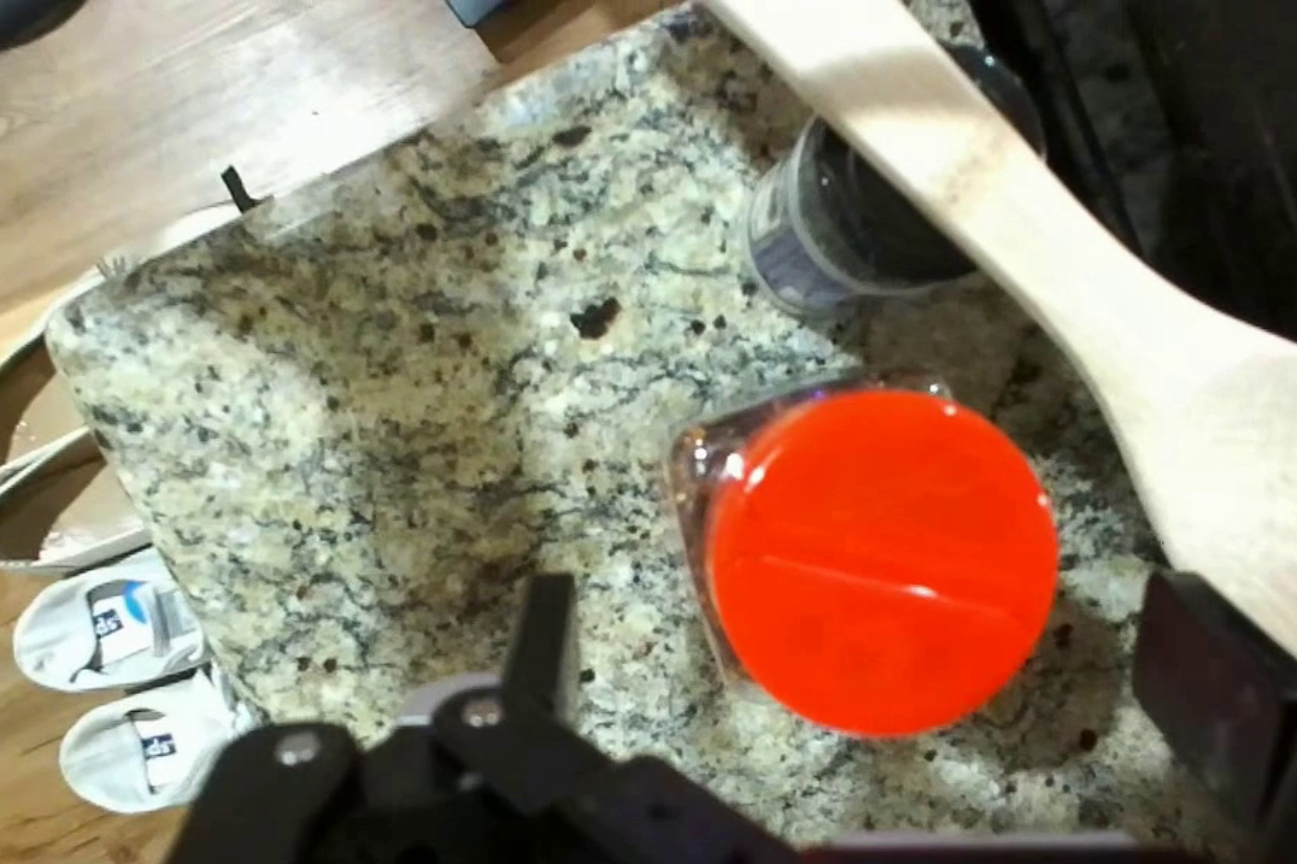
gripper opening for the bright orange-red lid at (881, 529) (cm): 5
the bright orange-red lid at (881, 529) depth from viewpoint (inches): 6
